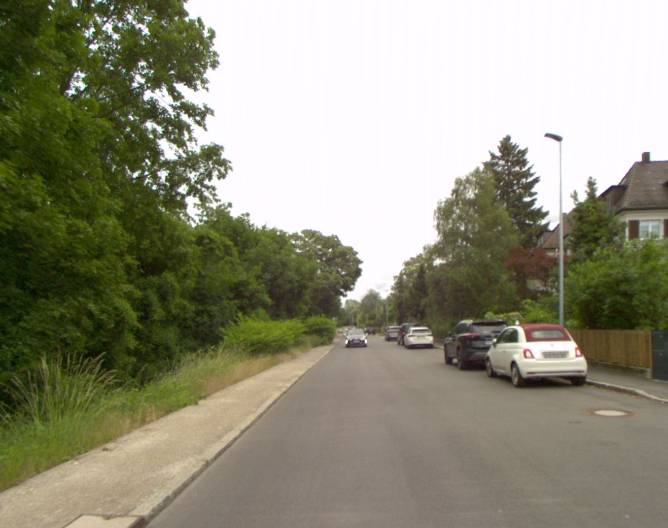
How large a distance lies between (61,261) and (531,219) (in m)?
50.5

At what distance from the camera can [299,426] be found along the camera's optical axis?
7806 mm

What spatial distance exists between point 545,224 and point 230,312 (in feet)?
134

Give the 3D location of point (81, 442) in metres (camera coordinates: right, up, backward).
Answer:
(-3.07, -2.19, -5.56)

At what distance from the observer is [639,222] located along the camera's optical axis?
28.6m

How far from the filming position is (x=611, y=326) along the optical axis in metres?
12.9

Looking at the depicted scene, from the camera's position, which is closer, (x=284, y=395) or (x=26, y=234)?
(x=26, y=234)

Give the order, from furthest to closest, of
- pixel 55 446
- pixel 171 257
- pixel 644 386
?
pixel 171 257 → pixel 644 386 → pixel 55 446

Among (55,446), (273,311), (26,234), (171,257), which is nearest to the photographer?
(55,446)

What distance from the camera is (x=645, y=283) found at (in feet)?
37.3

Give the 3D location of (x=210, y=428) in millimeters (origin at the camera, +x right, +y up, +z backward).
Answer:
(-2035, -2731, -7472)

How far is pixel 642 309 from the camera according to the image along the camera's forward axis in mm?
11347

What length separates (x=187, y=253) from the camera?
23421mm

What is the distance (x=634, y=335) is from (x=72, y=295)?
13787mm

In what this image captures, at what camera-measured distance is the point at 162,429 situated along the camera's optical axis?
285 inches

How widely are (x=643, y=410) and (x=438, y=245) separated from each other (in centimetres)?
3707

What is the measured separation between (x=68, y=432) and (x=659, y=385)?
38.3ft

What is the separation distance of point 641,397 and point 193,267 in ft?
66.2

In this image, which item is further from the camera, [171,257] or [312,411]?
[171,257]

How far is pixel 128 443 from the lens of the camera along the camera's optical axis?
640cm

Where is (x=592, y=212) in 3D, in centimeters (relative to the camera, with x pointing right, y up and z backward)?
(1062, 204, -1891)

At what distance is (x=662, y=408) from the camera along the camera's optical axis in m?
7.72

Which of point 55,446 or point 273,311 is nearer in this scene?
point 55,446
